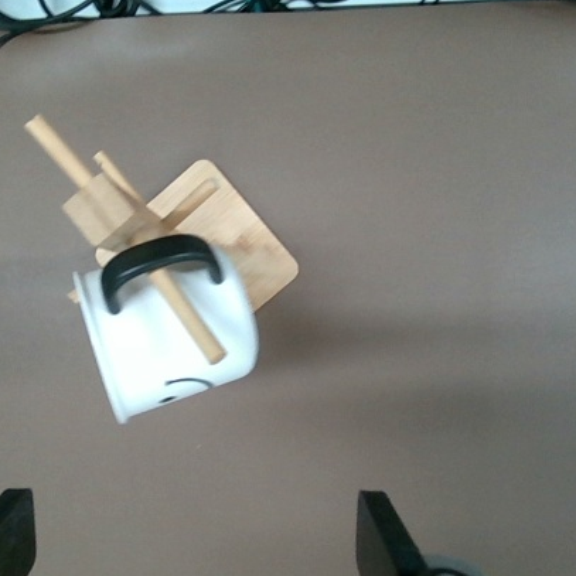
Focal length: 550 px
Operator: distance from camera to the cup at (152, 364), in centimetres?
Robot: 30.1 centimetres.
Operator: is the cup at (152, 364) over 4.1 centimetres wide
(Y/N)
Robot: Y.
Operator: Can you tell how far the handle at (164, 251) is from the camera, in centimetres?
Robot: 26.9 centimetres.
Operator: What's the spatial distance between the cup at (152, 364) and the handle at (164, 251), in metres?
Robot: 0.068 metres.
